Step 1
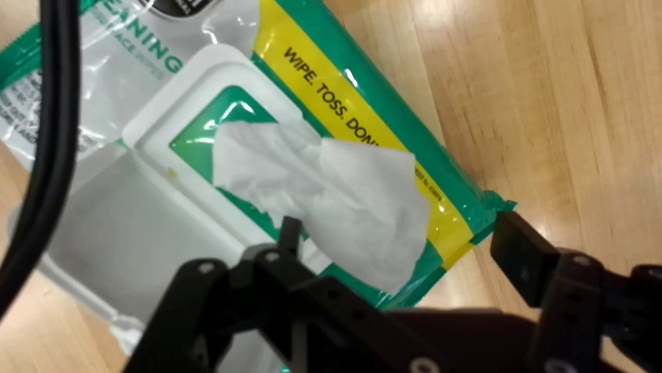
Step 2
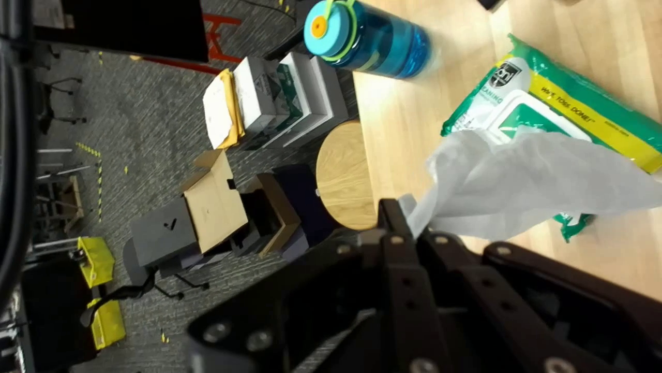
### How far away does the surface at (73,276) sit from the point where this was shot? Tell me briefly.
472.0 cm or so.

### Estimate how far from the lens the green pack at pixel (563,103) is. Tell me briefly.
About 45.0 cm.

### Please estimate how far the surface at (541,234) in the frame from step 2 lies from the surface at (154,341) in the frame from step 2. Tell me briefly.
Roughly 502.5 cm.

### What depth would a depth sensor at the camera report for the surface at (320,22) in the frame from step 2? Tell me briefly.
49.0 cm.

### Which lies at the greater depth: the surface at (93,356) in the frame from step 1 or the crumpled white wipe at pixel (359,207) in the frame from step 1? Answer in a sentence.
I think the surface at (93,356) in the frame from step 1.

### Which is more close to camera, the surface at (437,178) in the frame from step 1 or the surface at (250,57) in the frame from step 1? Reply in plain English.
Looks like the surface at (250,57) in the frame from step 1.

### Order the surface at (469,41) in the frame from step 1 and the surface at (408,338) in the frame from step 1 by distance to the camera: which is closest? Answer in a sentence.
The surface at (408,338) in the frame from step 1 is closest.

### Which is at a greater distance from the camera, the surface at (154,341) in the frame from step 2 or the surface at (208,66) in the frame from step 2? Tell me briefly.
Probably the surface at (154,341) in the frame from step 2.

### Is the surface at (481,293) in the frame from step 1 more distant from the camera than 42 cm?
No.

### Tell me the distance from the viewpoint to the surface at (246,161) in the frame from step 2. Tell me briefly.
Somewhere near 284.9 cm.

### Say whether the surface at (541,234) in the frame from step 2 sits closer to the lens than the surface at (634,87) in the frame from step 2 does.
No.

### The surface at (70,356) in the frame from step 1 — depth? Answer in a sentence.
The surface at (70,356) in the frame from step 1 sits about 22.7 cm away.

